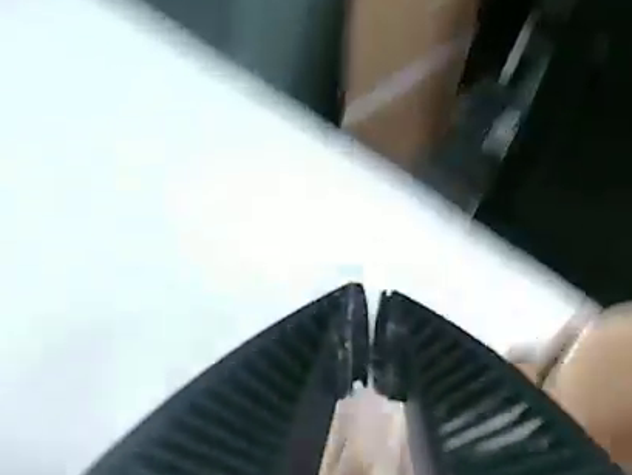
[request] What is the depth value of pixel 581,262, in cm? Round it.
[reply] 70 cm
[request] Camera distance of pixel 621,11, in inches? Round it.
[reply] 19 in
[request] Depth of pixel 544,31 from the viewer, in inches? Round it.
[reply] 68 in
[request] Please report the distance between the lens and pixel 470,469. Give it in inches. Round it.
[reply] 3 in
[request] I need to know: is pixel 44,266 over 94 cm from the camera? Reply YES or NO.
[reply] NO
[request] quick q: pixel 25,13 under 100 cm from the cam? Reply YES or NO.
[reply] YES
